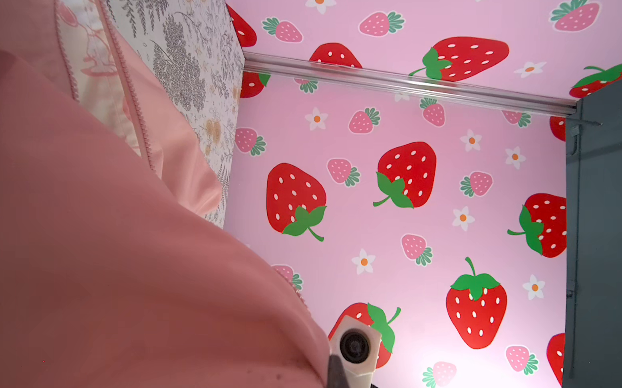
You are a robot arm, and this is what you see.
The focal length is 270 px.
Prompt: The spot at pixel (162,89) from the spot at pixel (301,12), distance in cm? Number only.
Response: 40.4

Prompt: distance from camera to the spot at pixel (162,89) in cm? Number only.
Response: 33.4

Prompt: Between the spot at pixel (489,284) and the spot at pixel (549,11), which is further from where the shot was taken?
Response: spot at pixel (489,284)

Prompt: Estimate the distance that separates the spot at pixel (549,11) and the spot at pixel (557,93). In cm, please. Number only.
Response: 31.8

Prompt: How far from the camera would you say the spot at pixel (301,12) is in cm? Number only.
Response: 61.0

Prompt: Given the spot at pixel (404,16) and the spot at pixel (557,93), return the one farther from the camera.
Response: spot at pixel (557,93)

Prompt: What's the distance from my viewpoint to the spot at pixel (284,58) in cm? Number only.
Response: 76.4

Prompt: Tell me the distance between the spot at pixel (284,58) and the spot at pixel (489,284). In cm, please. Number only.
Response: 80.4

